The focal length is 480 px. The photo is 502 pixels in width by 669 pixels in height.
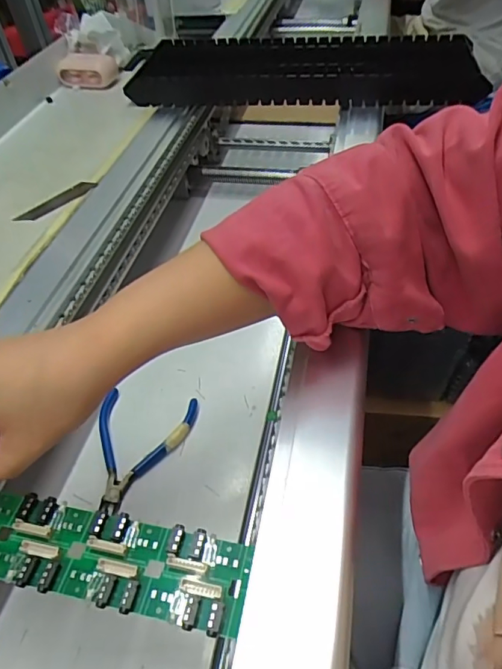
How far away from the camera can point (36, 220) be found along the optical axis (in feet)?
1.456

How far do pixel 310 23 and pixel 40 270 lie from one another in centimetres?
90.4

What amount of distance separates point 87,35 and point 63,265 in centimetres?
39.5

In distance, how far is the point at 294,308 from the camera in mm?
266

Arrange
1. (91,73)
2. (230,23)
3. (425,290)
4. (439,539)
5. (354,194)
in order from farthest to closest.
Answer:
1. (230,23)
2. (91,73)
3. (439,539)
4. (425,290)
5. (354,194)

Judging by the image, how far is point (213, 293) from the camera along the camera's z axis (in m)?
0.255

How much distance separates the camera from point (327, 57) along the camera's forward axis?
0.583 metres

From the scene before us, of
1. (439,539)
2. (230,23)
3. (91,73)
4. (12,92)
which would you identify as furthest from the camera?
(230,23)

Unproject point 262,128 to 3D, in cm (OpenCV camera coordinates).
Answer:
(1.9, -34.5, 80.8)

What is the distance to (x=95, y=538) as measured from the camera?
250 millimetres

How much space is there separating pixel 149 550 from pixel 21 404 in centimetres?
9.9

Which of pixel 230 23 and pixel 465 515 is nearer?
pixel 465 515

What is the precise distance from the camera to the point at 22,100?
0.571 meters

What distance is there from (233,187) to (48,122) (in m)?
0.238

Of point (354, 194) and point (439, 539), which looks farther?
point (439, 539)

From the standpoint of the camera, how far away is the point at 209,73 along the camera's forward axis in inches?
23.32

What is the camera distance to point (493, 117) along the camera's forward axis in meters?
0.242

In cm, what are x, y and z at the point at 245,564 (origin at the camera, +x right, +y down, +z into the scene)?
(-0.3, 11.5, 24.2)

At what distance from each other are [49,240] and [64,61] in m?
0.349

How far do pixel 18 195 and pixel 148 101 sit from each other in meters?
0.208

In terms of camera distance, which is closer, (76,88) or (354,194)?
(354,194)

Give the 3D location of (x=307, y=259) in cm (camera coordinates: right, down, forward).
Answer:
(3.0, -4.0, 25.8)

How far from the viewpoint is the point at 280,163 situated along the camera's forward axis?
2.303 feet
